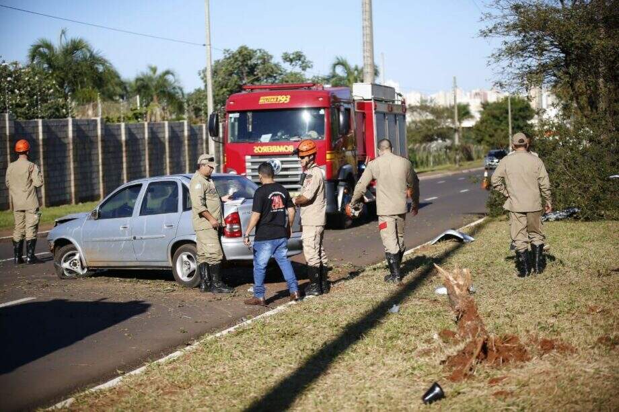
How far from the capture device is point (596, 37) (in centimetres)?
1798

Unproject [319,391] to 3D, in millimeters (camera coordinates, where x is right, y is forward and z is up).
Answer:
(77, 6102, -1379)

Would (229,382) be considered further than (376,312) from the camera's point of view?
No

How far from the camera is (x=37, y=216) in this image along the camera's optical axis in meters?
14.5

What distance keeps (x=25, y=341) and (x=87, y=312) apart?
140 centimetres

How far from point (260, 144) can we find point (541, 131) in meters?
6.37

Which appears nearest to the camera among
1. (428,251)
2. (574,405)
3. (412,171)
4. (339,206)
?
(574,405)

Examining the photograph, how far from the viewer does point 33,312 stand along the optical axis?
973 cm

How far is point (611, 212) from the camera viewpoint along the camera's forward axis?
17.2 m

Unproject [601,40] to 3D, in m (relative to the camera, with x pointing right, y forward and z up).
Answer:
(6.34, 17.86, 3.60)

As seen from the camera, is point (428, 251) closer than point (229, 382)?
No

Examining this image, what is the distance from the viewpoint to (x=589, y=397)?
18.2 ft

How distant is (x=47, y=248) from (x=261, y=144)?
5.01 metres

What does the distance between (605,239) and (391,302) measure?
20.8 feet

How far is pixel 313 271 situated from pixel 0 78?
79.7 ft

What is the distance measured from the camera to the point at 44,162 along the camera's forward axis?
85.1ft

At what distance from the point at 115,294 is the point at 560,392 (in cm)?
685

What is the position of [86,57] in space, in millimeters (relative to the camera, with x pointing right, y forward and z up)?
(-10256, 37781, 6837)

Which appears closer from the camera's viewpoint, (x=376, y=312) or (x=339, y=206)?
(x=376, y=312)

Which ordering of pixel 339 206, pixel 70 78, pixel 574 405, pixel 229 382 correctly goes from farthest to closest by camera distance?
pixel 70 78, pixel 339 206, pixel 229 382, pixel 574 405

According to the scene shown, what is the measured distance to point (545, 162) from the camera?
59.4 ft

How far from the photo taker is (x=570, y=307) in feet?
27.4

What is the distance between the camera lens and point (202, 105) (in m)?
42.0
